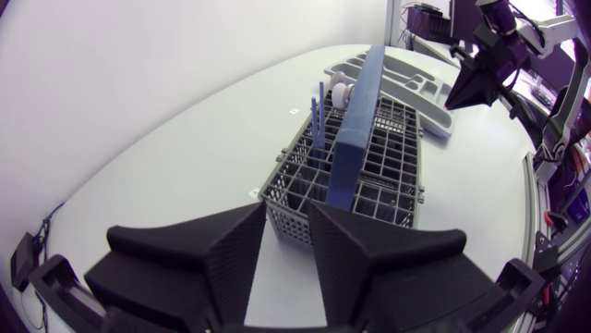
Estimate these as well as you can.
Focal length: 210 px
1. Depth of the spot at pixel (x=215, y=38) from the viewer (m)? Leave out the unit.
0.524
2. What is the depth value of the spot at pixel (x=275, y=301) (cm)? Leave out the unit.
21.3
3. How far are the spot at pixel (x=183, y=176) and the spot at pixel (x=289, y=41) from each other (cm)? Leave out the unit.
62.8
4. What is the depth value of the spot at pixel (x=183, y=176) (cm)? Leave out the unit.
37.3
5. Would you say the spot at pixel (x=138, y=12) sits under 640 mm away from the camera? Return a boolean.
true
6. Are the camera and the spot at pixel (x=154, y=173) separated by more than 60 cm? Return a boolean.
false
